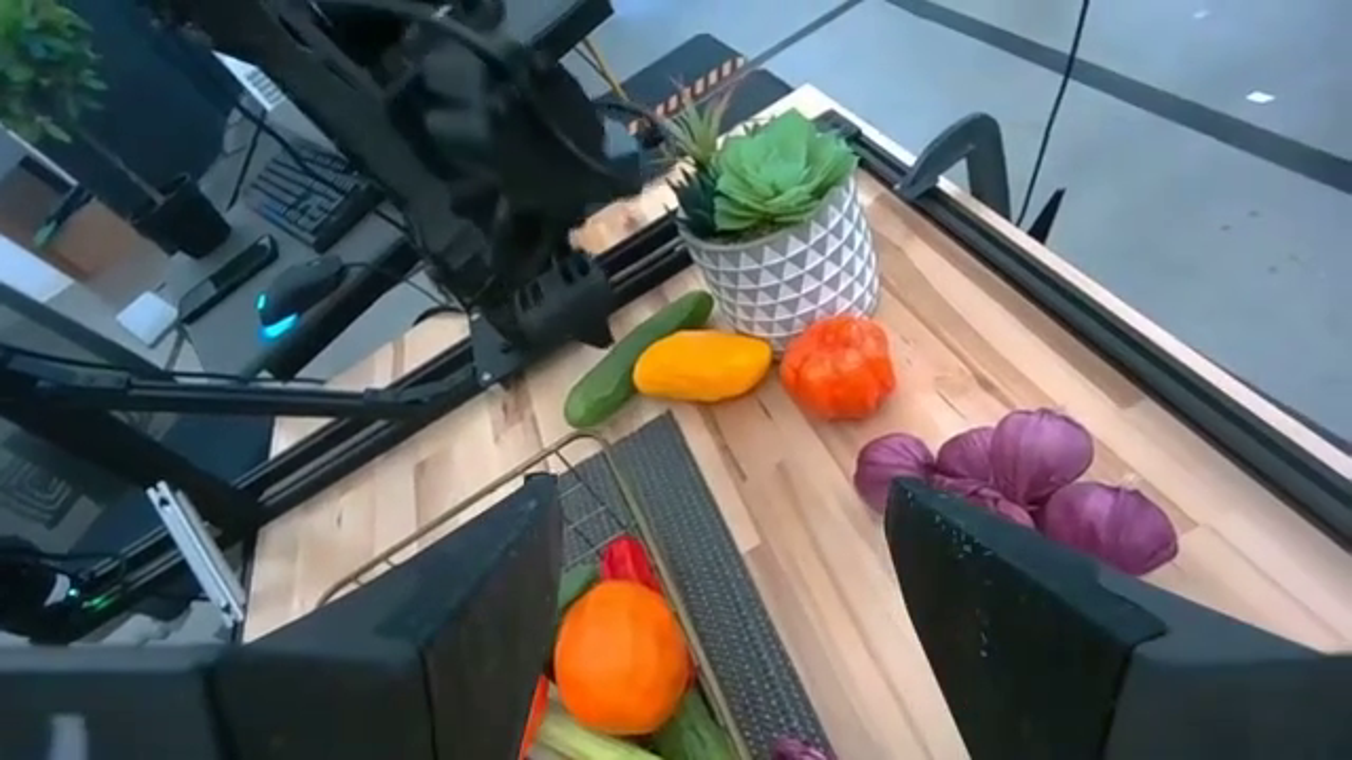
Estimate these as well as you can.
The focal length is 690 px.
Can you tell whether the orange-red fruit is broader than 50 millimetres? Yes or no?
yes
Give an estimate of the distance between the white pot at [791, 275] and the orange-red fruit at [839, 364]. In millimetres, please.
approximately 70 millimetres
